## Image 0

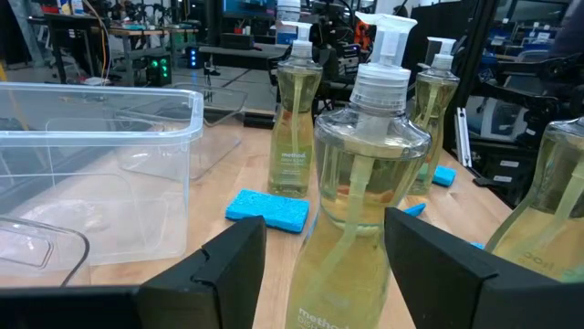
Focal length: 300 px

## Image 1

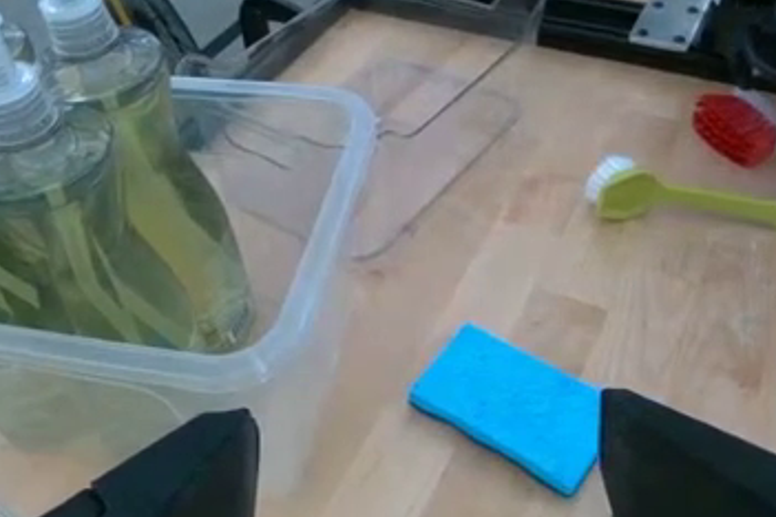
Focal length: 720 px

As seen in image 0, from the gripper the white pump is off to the right.
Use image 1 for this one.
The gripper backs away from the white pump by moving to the right.
